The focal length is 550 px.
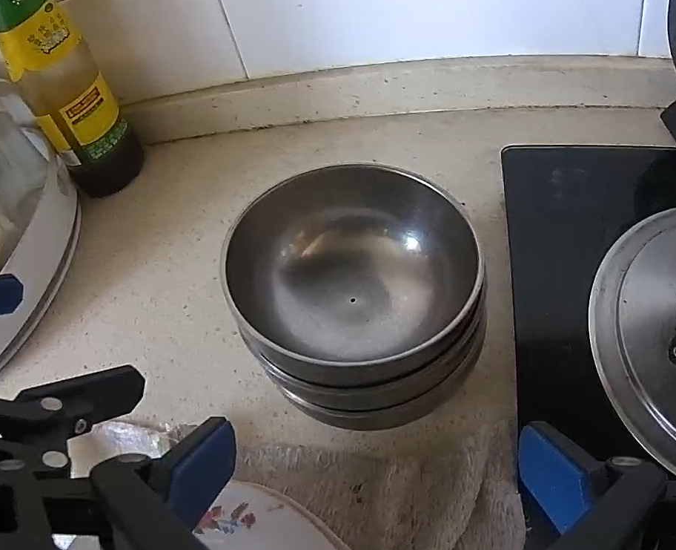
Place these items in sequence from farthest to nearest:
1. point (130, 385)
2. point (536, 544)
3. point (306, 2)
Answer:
1. point (306, 2)
2. point (536, 544)
3. point (130, 385)

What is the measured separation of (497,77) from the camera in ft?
1.328

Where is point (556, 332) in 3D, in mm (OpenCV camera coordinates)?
(120, 31, 287)

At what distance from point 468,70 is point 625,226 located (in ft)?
0.572

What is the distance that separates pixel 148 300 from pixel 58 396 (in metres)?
0.225

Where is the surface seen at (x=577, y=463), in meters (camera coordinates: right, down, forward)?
(0.047, 0.037, 0.098)

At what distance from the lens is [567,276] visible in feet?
1.010

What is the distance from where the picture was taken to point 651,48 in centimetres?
36.7

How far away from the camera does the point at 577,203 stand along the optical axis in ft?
1.124

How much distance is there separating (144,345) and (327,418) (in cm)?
16.4

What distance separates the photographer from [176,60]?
0.443m

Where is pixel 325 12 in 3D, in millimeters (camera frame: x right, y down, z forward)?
(-13, -203, 396)

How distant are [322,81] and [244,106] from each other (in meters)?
0.073

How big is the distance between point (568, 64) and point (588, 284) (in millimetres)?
194

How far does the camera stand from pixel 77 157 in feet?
1.402

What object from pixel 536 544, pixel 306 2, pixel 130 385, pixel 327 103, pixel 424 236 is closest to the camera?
pixel 130 385

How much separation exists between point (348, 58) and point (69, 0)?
0.821 ft

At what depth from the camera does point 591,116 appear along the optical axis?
1.313 ft

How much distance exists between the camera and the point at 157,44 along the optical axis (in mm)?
429

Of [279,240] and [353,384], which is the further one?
[279,240]

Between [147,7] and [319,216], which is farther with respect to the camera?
[147,7]

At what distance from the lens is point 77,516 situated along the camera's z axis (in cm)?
7.9

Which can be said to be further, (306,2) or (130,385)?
(306,2)
